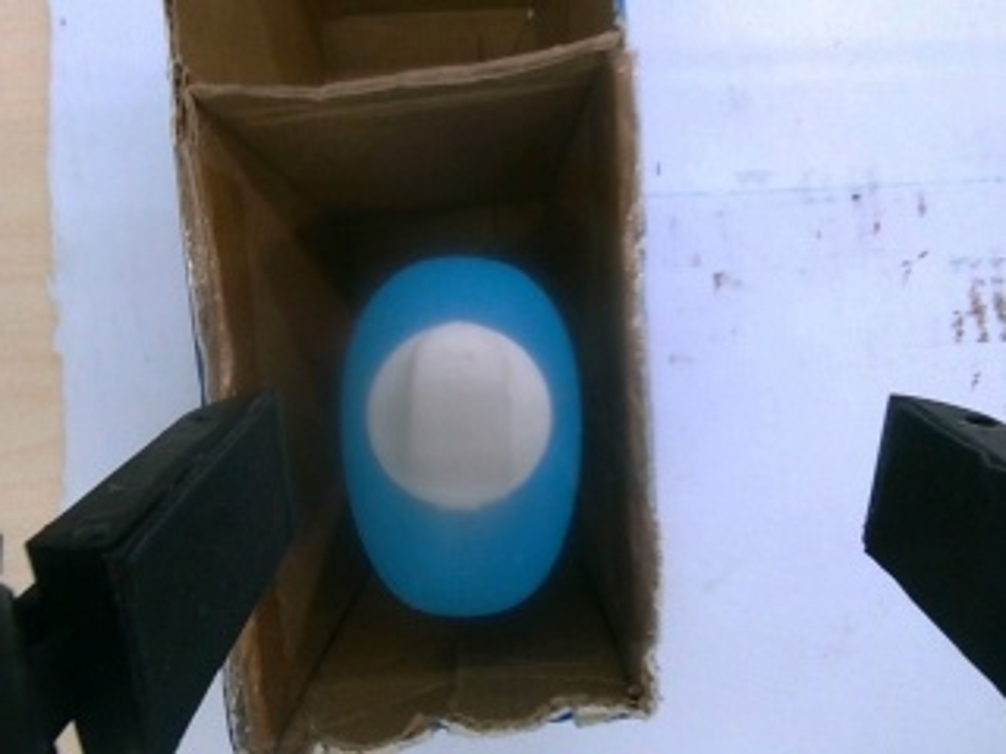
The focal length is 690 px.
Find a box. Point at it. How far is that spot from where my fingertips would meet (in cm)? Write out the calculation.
Where the fingertips would meet: pixel (568, 423), depth ~ 11.4 cm
Box: pixel (403, 133), depth ~ 18.3 cm
Forward = object depth - fingertip depth = 18.3 - 11.4 = 6.9 cm
Right of the fingertips ~ -3.8 cm
Down from the fingertips ~ -7.3 cm
Total distance = sqrt(forward**2 + right**2 + down**2) = sqrt(6.9**2 + (-3.8)**2 + (-7.3)**2) = 10.7 cm
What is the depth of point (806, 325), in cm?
31.9
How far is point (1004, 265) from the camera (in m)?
0.321
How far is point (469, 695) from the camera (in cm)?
16.7
